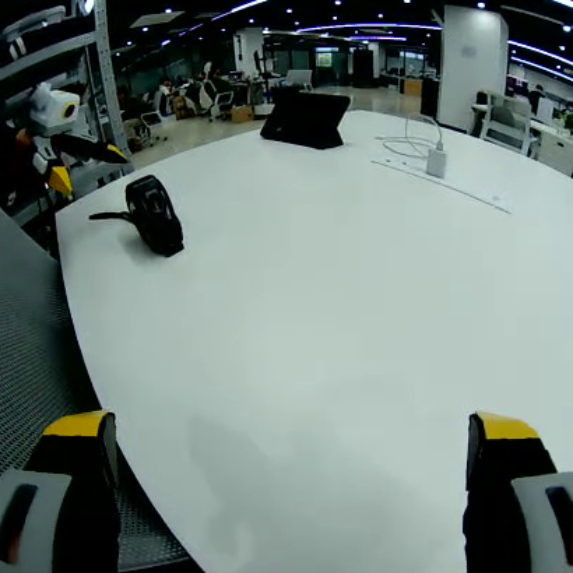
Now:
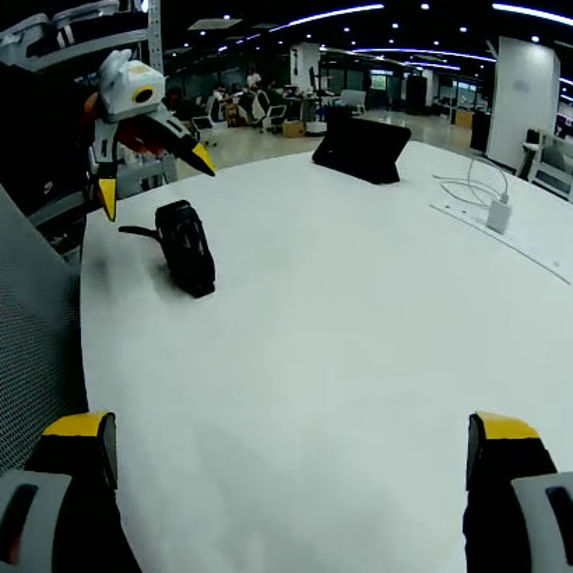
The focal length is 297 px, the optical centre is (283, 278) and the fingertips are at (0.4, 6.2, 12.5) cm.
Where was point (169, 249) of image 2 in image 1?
[140, 219]
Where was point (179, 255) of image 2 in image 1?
[150, 221]
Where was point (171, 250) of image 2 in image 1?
[142, 219]
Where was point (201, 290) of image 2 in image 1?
[172, 248]
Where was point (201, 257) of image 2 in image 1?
[169, 221]
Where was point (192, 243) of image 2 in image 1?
[160, 208]
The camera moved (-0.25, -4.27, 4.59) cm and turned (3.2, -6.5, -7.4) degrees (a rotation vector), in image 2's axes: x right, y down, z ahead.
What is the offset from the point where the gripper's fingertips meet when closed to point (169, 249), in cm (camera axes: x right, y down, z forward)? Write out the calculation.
Same point in image 1: (140, 219)
Lens distortion: too large to triangulate
Depth by eye ≈ 30.0 cm
Right of the camera ≈ -12.1 cm
Down from the camera ≈ -3.1 cm
From the fingertips = (right, down, depth) - fingertips = (-12.1, -3.1, 30.0) - (0.4, 6.2, 12.5) = (-12.5, -9.3, 17.5) cm
Is that point where the fingertips would close? no
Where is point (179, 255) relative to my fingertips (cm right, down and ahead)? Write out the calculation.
Same point in image 1: (150, 221)
Lens distortion: too large to triangulate
Depth by eye ≈ 29.2 cm
Right of the camera ≈ -10.6 cm
Down from the camera ≈ -2.4 cm
From the fingertips = (right, down, depth) - fingertips = (-10.6, -2.4, 29.2) - (0.4, 6.2, 12.5) = (-11.0, -8.6, 16.7) cm
Is that point where the fingertips would close? no
